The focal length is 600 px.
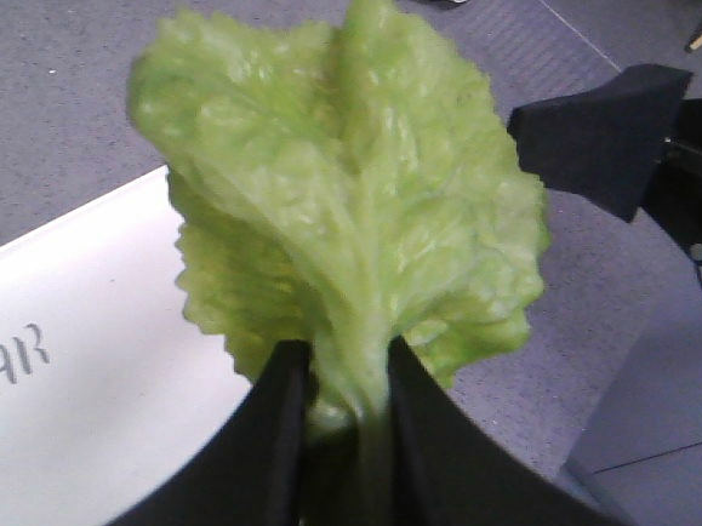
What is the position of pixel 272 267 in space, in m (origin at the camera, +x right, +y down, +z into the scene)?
(-0.016, 0.001, 0.118)

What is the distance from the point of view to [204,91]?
0.383ft

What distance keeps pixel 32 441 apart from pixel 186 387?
0.10 meters

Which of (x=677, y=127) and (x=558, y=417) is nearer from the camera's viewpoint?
(x=677, y=127)

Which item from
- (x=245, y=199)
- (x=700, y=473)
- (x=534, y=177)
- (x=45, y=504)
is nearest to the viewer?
(x=245, y=199)

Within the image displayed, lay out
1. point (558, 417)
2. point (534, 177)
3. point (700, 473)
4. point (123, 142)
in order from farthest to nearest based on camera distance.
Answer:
point (700, 473)
point (558, 417)
point (123, 142)
point (534, 177)

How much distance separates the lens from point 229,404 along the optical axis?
0.43m

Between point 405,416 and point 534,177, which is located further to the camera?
point 534,177

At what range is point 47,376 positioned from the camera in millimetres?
393

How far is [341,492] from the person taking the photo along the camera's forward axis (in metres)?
0.10

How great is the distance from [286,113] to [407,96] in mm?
27

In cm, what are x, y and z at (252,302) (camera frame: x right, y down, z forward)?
(-2.0, 0.8, 12.4)

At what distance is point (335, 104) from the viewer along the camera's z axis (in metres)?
0.12

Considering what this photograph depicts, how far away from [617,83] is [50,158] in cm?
42.2

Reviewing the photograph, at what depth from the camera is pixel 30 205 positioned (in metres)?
0.44

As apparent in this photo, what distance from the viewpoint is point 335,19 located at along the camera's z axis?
664mm

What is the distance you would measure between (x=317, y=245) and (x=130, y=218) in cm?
39.6

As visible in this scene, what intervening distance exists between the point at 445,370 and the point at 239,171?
6.1 centimetres

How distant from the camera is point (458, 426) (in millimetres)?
85

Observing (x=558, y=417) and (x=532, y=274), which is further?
(x=558, y=417)

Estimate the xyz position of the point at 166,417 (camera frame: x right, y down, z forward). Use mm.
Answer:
(-124, 104, 410)

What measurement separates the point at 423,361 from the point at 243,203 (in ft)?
0.16

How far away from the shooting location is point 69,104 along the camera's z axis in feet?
1.65
